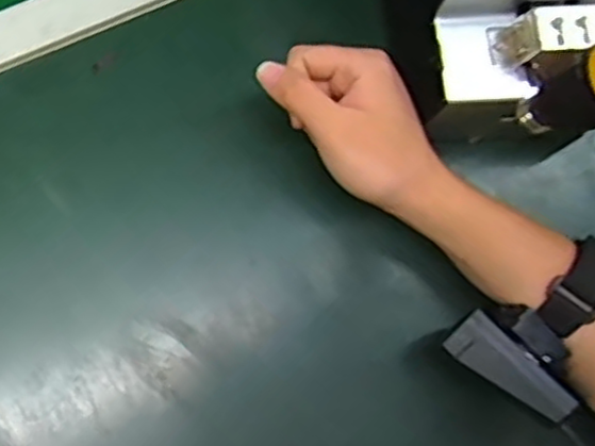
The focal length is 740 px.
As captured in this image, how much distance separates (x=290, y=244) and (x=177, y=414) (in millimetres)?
127

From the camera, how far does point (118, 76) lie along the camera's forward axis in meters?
0.486

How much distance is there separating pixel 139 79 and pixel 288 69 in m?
0.112

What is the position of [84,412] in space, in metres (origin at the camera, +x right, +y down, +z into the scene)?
(-0.127, 0.113, 0.441)

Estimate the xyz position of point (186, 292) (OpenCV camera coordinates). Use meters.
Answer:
(-0.070, 0.044, 0.470)

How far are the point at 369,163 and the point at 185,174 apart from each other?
0.125 metres

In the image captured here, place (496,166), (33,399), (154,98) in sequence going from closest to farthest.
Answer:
(33,399), (154,98), (496,166)

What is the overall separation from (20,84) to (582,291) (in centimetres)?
36.6

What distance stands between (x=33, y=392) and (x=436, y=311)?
0.841 feet

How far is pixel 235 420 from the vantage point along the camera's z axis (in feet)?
1.496

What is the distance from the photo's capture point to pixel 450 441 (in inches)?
18.67

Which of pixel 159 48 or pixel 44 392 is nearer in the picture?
pixel 44 392

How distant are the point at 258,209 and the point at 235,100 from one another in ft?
0.247

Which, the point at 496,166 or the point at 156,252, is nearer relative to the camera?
the point at 156,252

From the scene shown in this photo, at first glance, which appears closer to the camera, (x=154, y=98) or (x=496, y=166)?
(x=154, y=98)

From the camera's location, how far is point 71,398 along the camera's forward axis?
44.2 centimetres

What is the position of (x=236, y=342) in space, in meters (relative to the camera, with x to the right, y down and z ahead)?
(-0.039, 0.073, 0.469)

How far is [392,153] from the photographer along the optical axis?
43.7cm

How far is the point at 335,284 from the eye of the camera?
1.619ft

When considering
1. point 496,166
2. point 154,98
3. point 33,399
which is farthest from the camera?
point 496,166

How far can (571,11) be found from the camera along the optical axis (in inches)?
17.22

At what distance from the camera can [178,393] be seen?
453 mm

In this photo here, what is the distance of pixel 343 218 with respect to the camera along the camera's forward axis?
501mm
